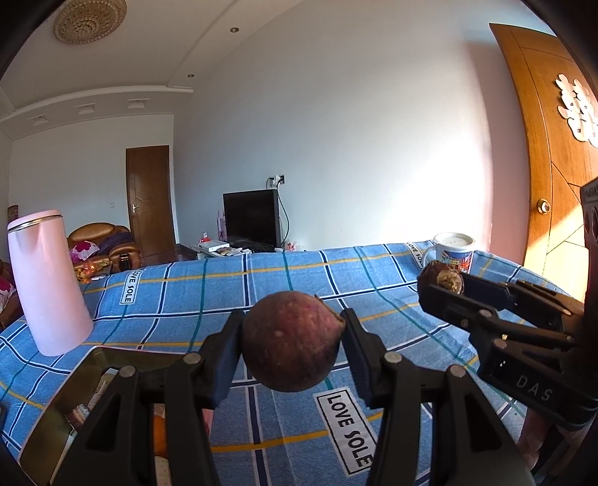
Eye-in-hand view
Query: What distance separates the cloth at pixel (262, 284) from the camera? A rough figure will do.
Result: 40 cm
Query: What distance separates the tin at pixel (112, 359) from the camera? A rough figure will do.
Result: 18 cm
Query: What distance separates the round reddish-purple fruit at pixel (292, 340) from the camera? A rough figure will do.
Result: 9 cm
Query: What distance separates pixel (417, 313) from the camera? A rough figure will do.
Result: 31 cm
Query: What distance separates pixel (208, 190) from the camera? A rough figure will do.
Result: 274 cm
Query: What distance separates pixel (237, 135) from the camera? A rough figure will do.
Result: 205 cm
